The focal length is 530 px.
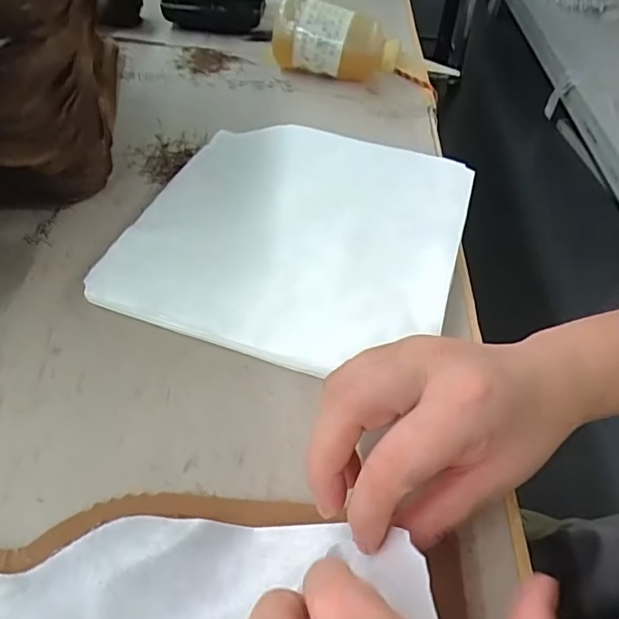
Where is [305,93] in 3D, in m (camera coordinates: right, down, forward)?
(-0.004, -0.205, 0.507)

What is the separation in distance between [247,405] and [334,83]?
0.36 metres

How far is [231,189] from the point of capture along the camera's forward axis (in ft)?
1.26

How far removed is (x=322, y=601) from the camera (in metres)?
0.16

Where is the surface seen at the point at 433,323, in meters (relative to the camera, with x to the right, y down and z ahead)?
(0.075, 0.009, 0.321)

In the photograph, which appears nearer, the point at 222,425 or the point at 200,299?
the point at 222,425

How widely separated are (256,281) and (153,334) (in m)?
0.07

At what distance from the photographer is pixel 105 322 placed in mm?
318

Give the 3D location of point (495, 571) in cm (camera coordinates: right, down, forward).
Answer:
(8.4, 11.9, 24.2)

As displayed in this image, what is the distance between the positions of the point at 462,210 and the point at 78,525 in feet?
1.05

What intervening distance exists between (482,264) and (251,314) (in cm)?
154.2

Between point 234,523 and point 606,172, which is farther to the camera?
point 606,172

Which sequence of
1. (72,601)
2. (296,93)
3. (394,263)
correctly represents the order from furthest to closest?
(296,93)
(394,263)
(72,601)

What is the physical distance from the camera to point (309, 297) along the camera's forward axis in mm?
322

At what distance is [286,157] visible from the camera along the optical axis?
1.365ft

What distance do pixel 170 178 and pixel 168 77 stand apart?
0.16 m

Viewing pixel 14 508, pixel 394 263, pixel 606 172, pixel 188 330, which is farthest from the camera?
pixel 606 172

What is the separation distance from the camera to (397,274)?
1.148ft

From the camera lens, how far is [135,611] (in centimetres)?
22.1

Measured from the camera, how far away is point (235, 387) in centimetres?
29.7

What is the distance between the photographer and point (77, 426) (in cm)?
27.6

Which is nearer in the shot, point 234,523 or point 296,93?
point 234,523

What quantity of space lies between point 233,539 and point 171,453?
55 millimetres
